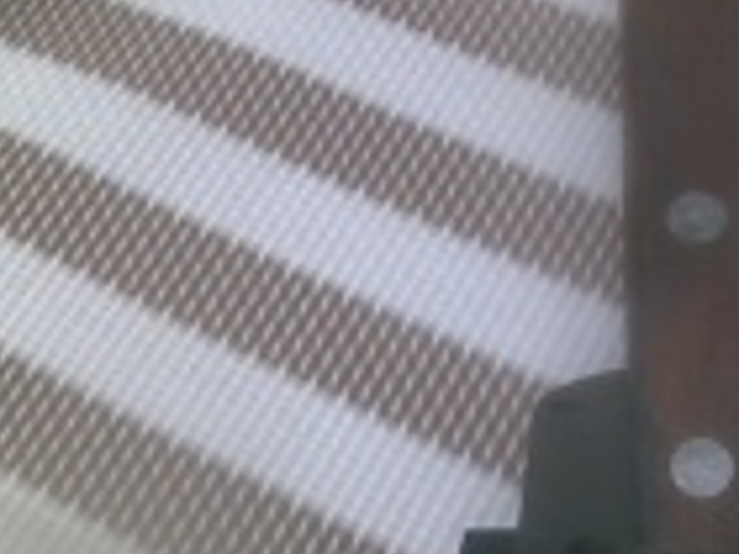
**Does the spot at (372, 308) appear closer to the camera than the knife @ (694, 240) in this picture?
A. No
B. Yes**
A

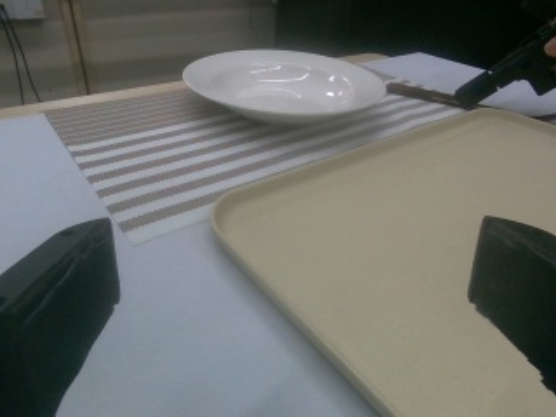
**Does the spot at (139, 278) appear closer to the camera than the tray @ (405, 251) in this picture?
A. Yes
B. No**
A

